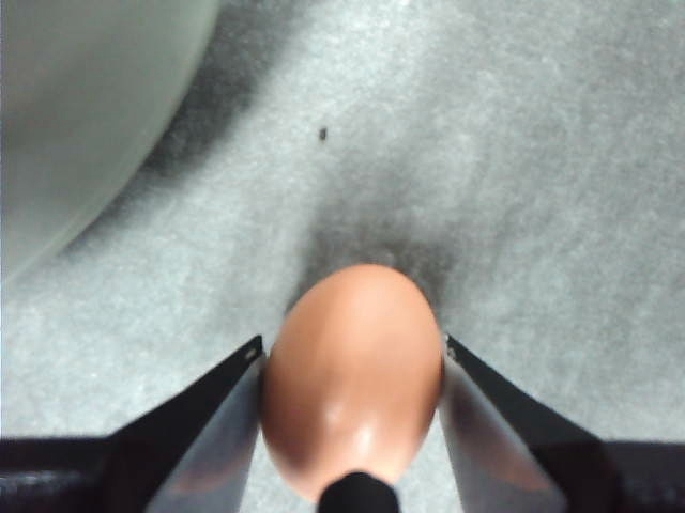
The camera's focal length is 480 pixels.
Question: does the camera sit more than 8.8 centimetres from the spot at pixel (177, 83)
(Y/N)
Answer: Y

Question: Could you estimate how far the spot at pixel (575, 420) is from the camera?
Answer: around 14.0 centimetres

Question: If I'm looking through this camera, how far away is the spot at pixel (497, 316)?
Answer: around 14.0 centimetres

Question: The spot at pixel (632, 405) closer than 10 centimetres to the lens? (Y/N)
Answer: N

